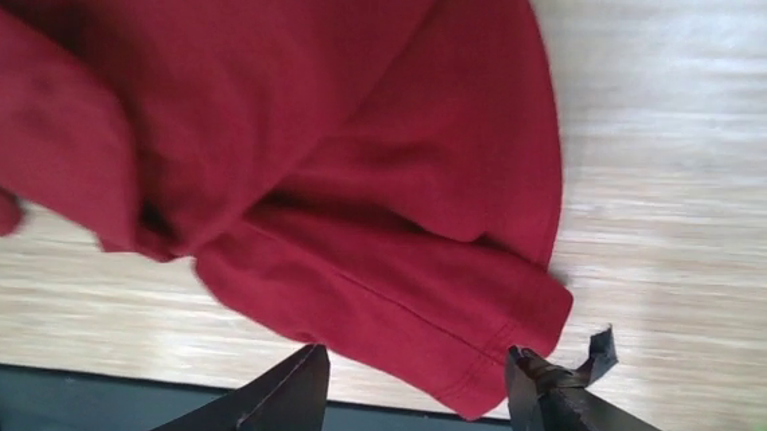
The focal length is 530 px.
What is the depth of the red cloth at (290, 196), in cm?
19.7
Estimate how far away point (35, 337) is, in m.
0.316
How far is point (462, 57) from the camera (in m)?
0.163
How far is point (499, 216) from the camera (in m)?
0.201
